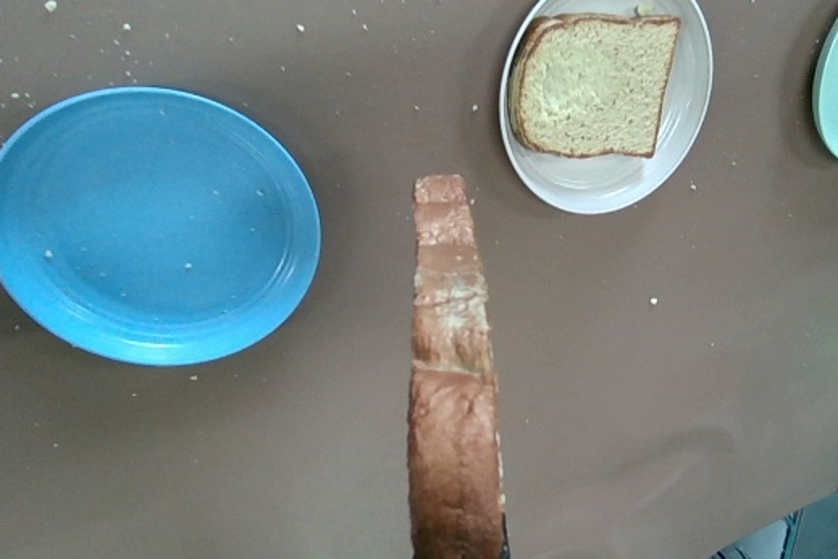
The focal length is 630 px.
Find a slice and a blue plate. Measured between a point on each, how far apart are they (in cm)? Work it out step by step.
Slice: pixel (591, 71), depth ≈ 48.6 cm
Blue plate: pixel (154, 230), depth ≈ 42.6 cm
Difference across the image ≈ 33.5 cm
Depth difference = 48.6 - 42.6 = 6.0 cm
Total distance = √(difference across the image² + depth difference²) = √(33.5² + 6.0²) = 34.0 cm
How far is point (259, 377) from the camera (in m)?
0.52
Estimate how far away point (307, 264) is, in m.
0.47
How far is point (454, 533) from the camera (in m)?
0.12
